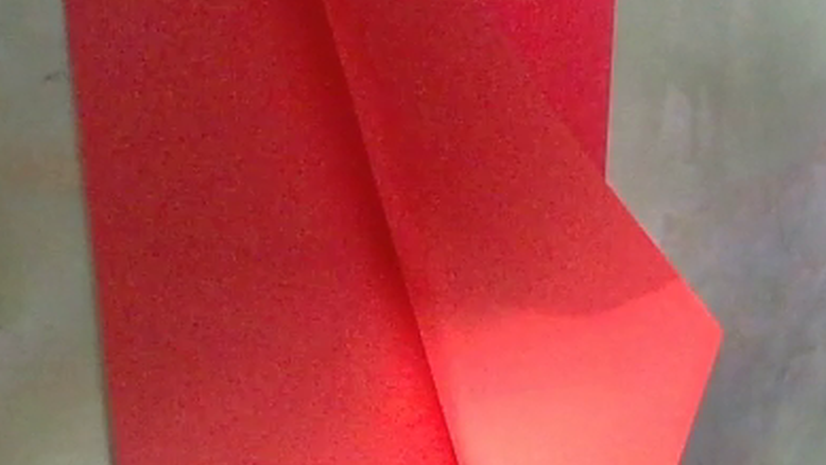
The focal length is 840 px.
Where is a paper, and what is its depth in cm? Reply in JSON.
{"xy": [391, 315], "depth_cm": 13.8}
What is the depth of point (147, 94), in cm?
10.3
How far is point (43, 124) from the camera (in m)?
0.095
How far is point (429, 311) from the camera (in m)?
0.129
